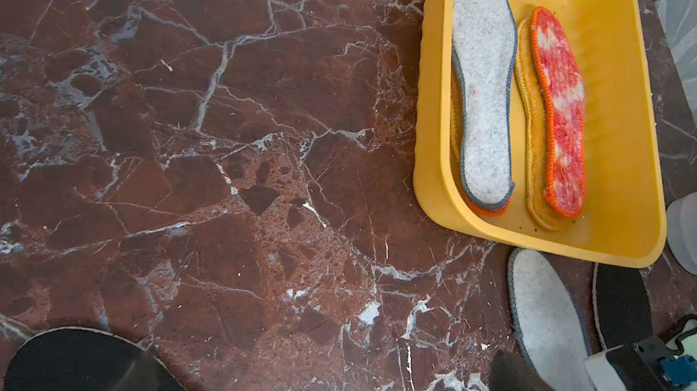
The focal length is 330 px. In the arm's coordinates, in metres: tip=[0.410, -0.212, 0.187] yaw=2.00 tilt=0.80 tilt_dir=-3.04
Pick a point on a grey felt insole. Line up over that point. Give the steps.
Grey felt insole: at (484, 84)
Spot straight below the gripper: (253, 316)
Error right in the picture ≈ 0.210 m
Error up in the picture ≈ 0.200 m
Picture right, in the arm's axes = (cos(yaw), sin(yaw)) = (cos(2.00), sin(2.00)) = (-0.416, 0.909)
Picture up, in the arm's axes = (-sin(yaw), cos(yaw)) = (-0.909, -0.416)
Move = error right × picture right + error up × picture up = 0.210 × (-0.416, 0.909) + 0.200 × (-0.909, -0.416) = (-0.269, 0.108) m
Target = tip + move = (0.410, -0.212) + (-0.269, 0.108) = (0.141, -0.104) m
Length of the move = √((-0.269)² + 0.108²) = 0.290 m
Already lined up (within 0.02 m)? 0.290 ≥ 0.02, so no
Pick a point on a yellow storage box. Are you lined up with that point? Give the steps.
Yellow storage box: at (545, 247)
Spot straight below the gripper: (253, 316)
Error right in the picture ≈ 0.215 m
Error up in the picture ≈ 0.047 m
Picture right, in the arm's axes = (cos(yaw), sin(yaw)) = (cos(2.00), sin(2.00)) = (-0.416, 0.909)
Picture up, in the arm's axes = (-sin(yaw), cos(yaw)) = (-0.909, -0.416)
Move = error right × picture right + error up × picture up = 0.215 × (-0.416, 0.909) + 0.047 × (-0.909, -0.416) = (-0.132, 0.176) m
Target = tip + move = (0.410, -0.212) + (-0.132, 0.176) = (0.278, -0.036) m
Length of the move = √((-0.132)² + 0.176²) = 0.220 m
Lined up (within 0.02 m)? 0.220 ≥ 0.02, so no
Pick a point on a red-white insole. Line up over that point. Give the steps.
Red-white insole: at (560, 113)
Spot straight below the gripper: (253, 316)
Error right in the picture ≈ 0.317 m
Error up in the picture ≈ 0.189 m
Picture right, in the arm's axes = (cos(yaw), sin(yaw)) = (cos(2.00), sin(2.00)) = (-0.416, 0.909)
Picture up, in the arm's axes = (-sin(yaw), cos(yaw)) = (-0.909, -0.416)
Move = error right × picture right + error up × picture up = 0.317 × (-0.416, 0.909) + 0.189 × (-0.909, -0.416) = (-0.304, 0.210) m
Target = tip + move = (0.410, -0.212) + (-0.304, 0.210) = (0.106, -0.002) m
Length of the move = √((-0.304)² + 0.210²) = 0.369 m
Already lined up (within 0.02 m)? 0.369 ≥ 0.02, so no
